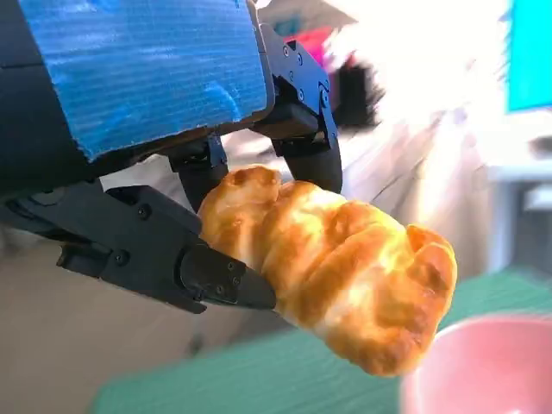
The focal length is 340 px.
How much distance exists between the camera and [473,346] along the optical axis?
26.8 centimetres

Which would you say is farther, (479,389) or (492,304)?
(492,304)

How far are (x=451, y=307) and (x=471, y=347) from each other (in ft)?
0.540

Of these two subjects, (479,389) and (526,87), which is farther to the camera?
(526,87)

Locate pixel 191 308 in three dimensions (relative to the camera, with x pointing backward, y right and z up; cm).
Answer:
(-9.2, -2.3, -2.7)

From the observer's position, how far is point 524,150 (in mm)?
857

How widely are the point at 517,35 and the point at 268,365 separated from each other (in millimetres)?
927

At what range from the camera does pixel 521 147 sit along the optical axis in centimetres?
87.5

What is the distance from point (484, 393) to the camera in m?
0.265

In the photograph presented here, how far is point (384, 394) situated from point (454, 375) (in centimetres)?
8.4

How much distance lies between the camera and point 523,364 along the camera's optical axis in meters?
0.262

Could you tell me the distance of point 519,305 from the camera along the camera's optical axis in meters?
0.406

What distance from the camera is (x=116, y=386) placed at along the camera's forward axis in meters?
0.374

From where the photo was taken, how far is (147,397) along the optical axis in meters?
0.353

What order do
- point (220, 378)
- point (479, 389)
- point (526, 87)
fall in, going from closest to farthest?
point (479, 389)
point (220, 378)
point (526, 87)

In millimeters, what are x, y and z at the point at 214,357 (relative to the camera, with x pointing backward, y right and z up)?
(-399, -72, -176)

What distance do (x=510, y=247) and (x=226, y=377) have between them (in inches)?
34.71

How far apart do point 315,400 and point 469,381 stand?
0.138 meters

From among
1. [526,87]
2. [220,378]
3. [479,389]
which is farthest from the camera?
[526,87]

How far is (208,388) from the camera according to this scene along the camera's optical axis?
35.6cm

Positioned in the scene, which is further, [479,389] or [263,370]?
[263,370]

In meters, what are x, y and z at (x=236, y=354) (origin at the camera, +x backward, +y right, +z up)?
(-0.400, -0.045, -0.173)

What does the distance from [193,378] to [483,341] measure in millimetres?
289
